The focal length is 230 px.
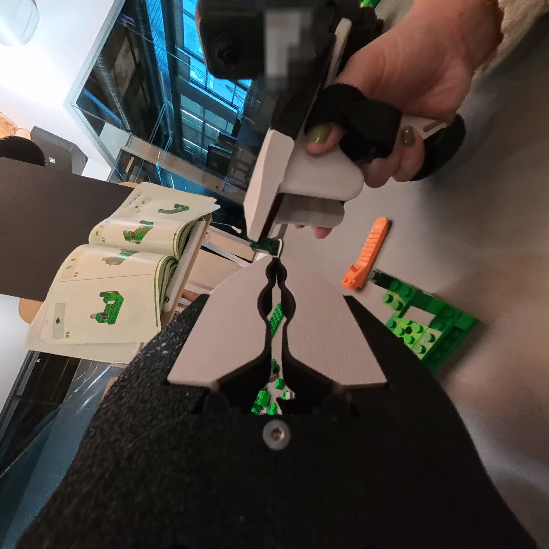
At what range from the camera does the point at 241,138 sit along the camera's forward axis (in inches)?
155.71

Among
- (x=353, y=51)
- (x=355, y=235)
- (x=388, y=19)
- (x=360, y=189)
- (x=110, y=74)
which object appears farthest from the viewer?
(x=110, y=74)

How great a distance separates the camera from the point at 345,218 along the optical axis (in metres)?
0.280

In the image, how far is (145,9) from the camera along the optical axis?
3.321 meters

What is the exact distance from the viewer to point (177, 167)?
146.71 inches

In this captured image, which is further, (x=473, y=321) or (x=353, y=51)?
(x=353, y=51)

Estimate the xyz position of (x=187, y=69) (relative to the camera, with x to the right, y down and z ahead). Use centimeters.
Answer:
(-173.2, -406.2, 456.7)

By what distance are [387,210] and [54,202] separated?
1.995 ft

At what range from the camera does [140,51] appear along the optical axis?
3.816 meters

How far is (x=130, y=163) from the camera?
3646 millimetres

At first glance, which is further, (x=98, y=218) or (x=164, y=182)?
(x=164, y=182)

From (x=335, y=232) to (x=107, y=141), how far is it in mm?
4184

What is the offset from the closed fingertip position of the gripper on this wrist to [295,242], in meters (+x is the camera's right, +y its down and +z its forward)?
(0.037, -0.048, 0.263)

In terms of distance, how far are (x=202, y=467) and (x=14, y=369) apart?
15.212ft

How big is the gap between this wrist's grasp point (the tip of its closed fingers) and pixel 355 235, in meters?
0.141

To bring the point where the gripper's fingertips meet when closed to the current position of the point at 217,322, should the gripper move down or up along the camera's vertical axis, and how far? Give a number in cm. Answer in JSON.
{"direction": "down", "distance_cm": 2.6}

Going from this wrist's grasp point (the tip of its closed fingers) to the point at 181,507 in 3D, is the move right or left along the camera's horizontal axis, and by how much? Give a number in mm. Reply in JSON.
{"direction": "left", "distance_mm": 17}

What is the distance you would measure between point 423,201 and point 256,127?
13.722ft

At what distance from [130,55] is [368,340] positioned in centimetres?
557.7

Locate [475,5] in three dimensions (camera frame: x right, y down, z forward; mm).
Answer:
(106, -142, 122)

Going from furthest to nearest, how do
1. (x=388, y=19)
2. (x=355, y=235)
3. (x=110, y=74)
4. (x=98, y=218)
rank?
(x=110, y=74) → (x=98, y=218) → (x=388, y=19) → (x=355, y=235)

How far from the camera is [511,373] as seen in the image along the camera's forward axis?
4.07 inches

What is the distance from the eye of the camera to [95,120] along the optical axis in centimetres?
290.3

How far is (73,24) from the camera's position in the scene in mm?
2101

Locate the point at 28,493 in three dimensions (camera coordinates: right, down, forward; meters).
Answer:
(-3.467, 3.089, 3.242)

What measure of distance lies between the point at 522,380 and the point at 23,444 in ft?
17.810

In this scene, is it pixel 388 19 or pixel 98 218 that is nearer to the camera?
pixel 388 19
